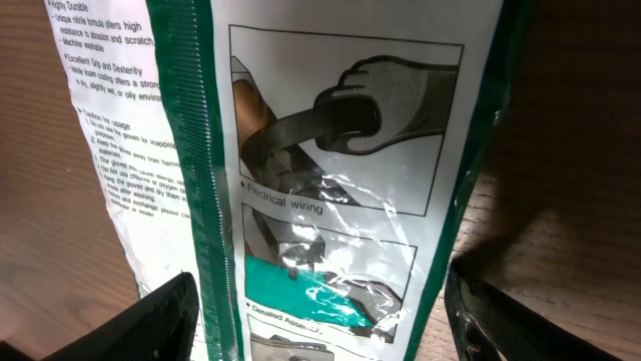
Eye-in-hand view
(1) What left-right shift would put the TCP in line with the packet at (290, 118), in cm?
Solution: left 0.6 cm
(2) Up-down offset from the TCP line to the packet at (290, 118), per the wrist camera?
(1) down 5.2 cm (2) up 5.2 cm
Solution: 2
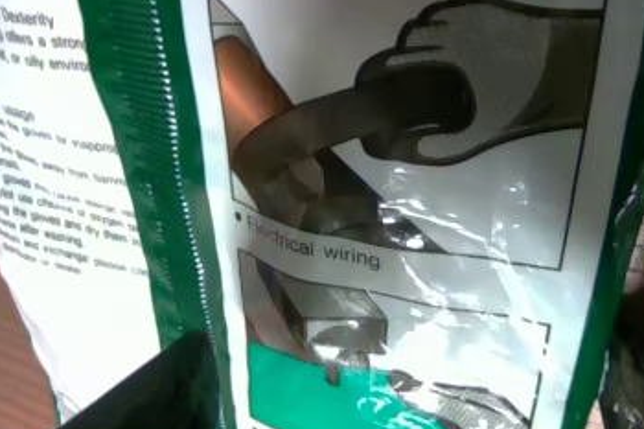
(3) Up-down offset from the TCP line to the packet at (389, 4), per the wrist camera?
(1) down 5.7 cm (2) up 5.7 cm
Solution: 2
